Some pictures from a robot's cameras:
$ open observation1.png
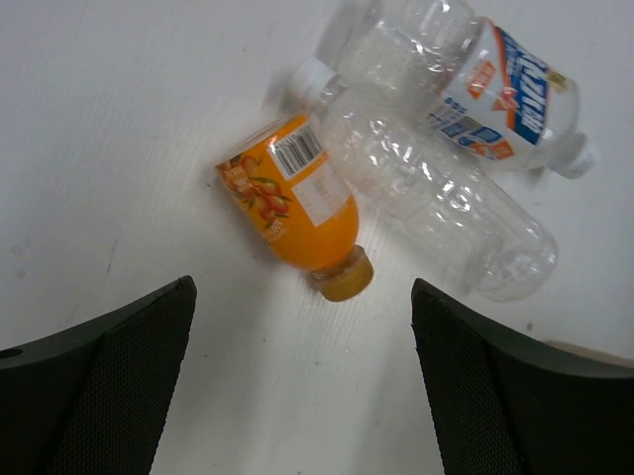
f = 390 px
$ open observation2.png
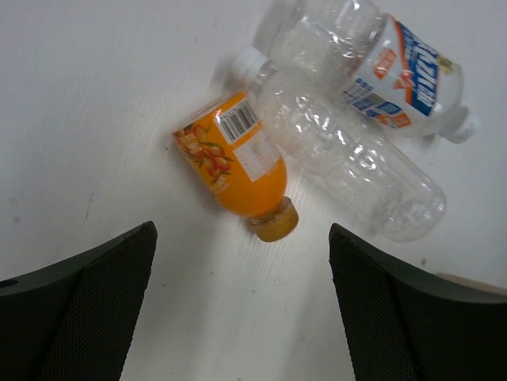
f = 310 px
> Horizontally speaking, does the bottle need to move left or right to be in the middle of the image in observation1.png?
Left.
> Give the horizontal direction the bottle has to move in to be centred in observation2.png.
Left.
